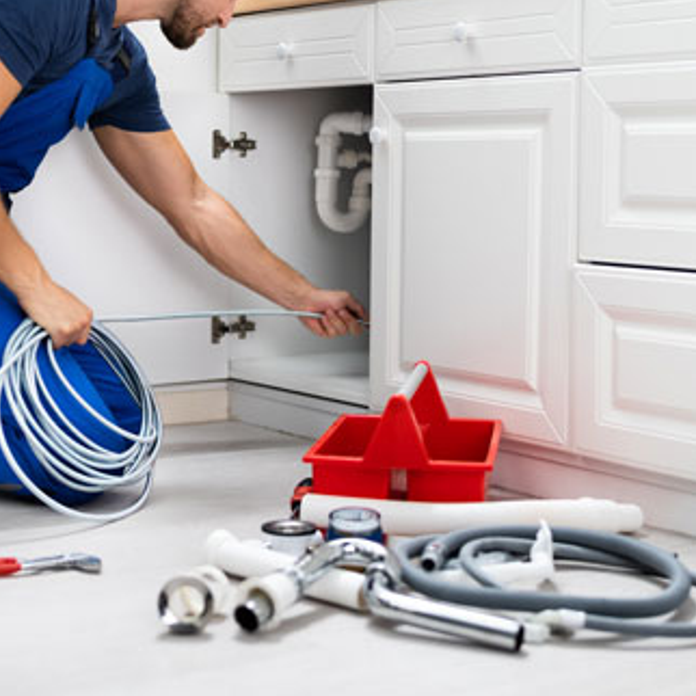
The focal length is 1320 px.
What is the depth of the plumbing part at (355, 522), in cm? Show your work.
Edges: (325, 531), (386, 535)
Physical size ≈ 8.8 cm
Size in pixels = √((386 - 325)² + (535 - 531)²) = 61 px
Distance from the camera = focal length × physical size / size in pixels = 1320 × 8.8 / 61 = 190.4 cm
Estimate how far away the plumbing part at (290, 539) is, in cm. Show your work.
Edges: (260, 527), (316, 543)
Physical size ≈ 8.2 cm
Size in pixels = √((316 - 260)² + (543 - 527)²) = 58 px
Distance from the camera = focal length × physical size / size in pixels = 1320 × 8.2 / 58 = 186.6 cm
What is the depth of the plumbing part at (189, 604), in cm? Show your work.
Edges: (156, 600), (229, 600)
Physical size ≈ 8.9 cm
Size in pixels = 229 - 156 = 73 px
Distance from the camera = focal length × physical size / size in pixels = 1320 × 8.9 / 73 = 160.9 cm
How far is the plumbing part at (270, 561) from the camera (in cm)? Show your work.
Edges: (203, 544), (363, 597)
Physical size ≈ 22.8 cm
Size in pixels = √((363 - 203)² + (597 - 544)²) = 169 px
Distance from the camera = focal length × physical size / size in pixels = 1320 × 22.8 / 169 = 178.1 cm
